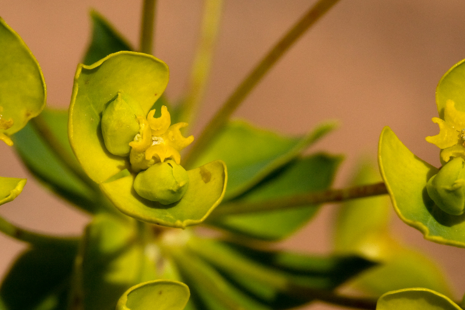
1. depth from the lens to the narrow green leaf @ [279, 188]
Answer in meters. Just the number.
0.076
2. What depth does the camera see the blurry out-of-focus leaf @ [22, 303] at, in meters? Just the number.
0.069
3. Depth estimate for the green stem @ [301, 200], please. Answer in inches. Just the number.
2.5
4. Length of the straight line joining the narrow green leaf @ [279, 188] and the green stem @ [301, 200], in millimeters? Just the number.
14
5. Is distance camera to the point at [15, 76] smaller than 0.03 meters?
no
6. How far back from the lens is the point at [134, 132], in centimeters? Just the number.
5.7
